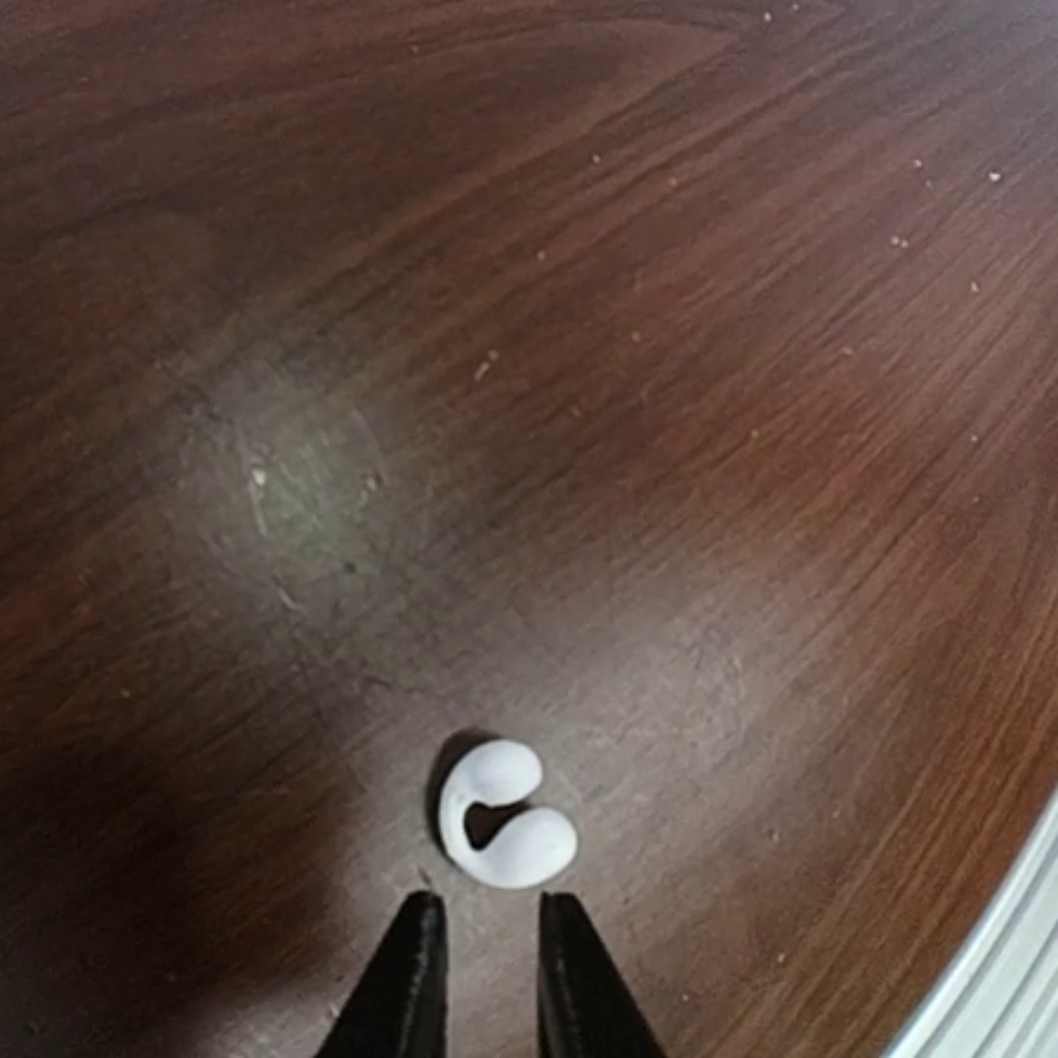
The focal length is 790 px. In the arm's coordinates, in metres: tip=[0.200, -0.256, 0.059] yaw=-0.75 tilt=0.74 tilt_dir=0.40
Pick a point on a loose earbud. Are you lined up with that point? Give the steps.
Loose earbud: at (505, 811)
Where the gripper would land if lowered straight down: (400, 859)
Gap right in the picture ≈ 0.020 m
Gap up in the picture ≈ 0.009 m
Picture right, in the arm's axes = (cos(yaw), sin(yaw)) = (cos(-0.75), sin(-0.75)) = (0.732, -0.682)
Picture up, in the arm's axes = (-sin(yaw), cos(yaw)) = (0.682, 0.732)
Move = gap right * picture right + gap up * picture up = 0.020 * (0.732, -0.682) + 0.009 * (0.682, 0.732) = (0.021, -0.007) m
Target = tip + move = (0.200, -0.256) + (0.021, -0.007) = (0.221, -0.263) m
Length of the move = sqrt(0.021^2 + (-0.007)^2) = 0.022 m
Lined up (within 0.02 m)? 0.022 >= 0.02, so no
